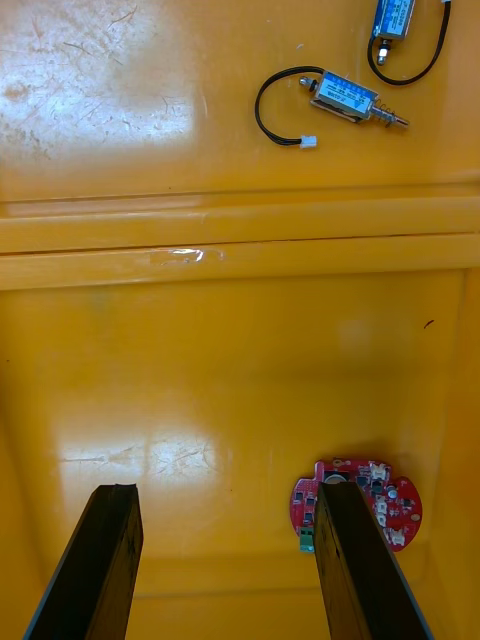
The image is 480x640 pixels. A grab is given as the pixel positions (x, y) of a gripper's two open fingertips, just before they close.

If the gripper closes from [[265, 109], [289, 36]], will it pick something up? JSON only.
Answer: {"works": false, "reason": "misses"}

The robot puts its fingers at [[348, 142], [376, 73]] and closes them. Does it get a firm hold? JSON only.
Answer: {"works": true}

